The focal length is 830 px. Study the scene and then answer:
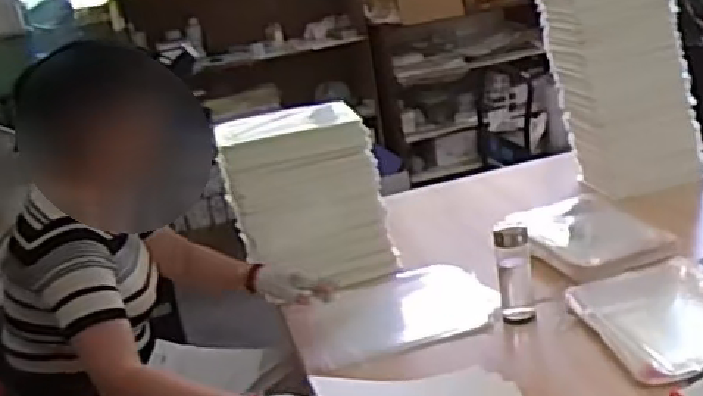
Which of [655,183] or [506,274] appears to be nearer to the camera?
[506,274]

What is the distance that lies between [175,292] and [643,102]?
132.8 cm

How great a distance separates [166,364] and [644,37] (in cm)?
126.0

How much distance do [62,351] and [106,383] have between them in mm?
103

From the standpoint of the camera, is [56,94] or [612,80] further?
[612,80]

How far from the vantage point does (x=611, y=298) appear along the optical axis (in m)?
1.463

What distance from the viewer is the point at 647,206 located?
1.923 metres

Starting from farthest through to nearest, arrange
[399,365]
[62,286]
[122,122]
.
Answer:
[122,122] → [399,365] → [62,286]

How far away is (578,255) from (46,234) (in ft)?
3.128

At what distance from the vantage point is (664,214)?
189.7 cm

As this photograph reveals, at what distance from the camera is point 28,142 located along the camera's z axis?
1.515 m

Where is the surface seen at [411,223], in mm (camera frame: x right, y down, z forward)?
(140, 58, 1932)

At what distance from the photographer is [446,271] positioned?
1736 millimetres

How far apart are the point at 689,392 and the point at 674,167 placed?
2.868ft

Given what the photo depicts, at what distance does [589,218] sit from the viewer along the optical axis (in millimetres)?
1753

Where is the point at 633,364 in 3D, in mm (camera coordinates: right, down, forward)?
(440, 260, 1273)

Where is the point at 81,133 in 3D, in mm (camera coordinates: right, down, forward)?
(-500, -121, 1606)

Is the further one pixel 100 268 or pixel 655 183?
pixel 655 183

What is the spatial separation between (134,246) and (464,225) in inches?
35.42

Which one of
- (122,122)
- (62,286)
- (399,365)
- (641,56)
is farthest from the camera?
(641,56)

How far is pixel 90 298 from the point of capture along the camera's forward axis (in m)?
1.282

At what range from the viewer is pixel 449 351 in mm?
1470

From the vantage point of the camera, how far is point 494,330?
1.490 metres
